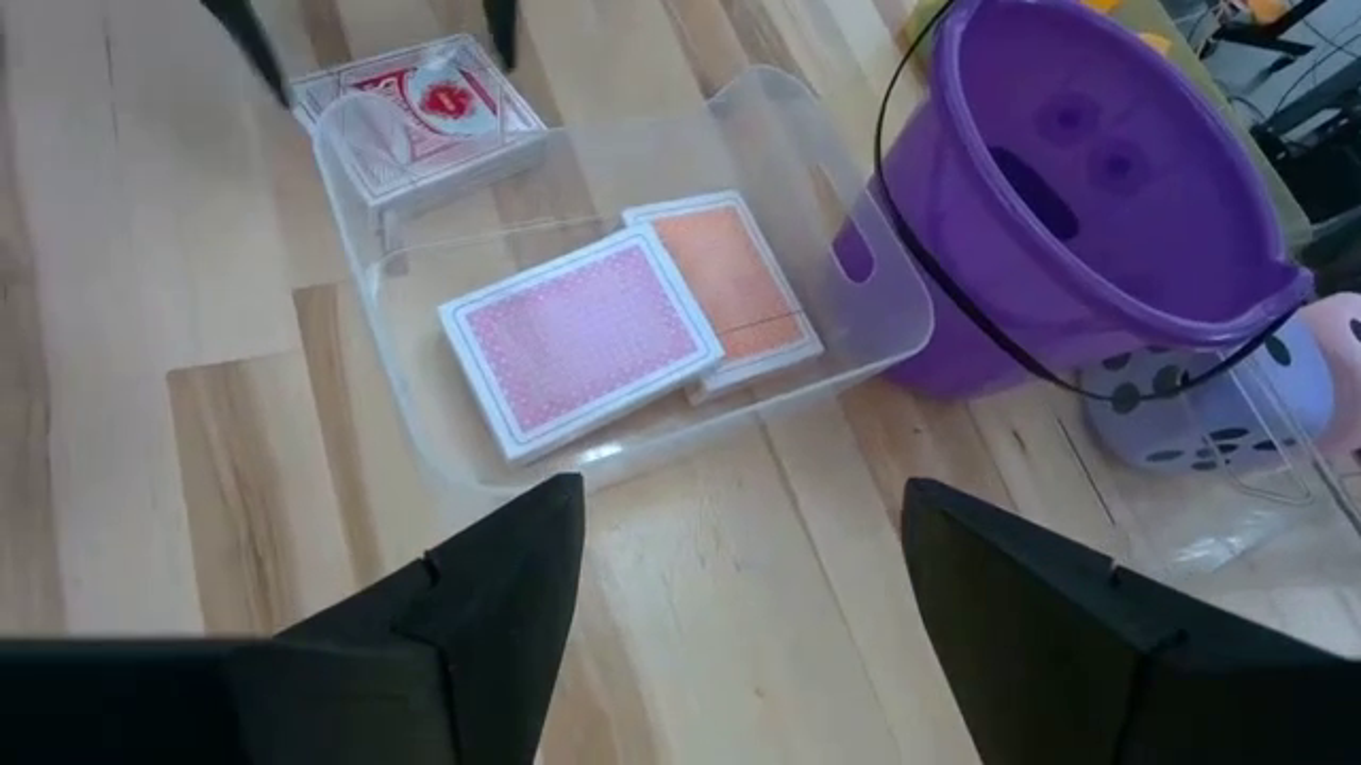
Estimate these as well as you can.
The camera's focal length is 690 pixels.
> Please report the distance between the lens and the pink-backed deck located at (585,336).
That's 26.4 centimeters.
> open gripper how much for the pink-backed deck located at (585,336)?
Close to 9.3 centimeters.
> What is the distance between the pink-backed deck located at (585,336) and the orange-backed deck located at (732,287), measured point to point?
It's about 8.0 centimeters.
